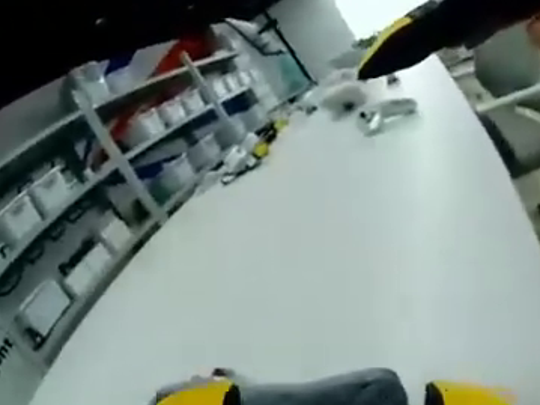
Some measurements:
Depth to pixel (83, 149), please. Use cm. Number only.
280.7
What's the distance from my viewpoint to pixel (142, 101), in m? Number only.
3.339
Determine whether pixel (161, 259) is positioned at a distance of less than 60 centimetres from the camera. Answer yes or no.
No.
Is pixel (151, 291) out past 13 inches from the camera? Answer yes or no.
Yes.
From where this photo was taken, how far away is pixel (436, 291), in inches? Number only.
7.7
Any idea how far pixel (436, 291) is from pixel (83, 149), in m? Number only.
3.366
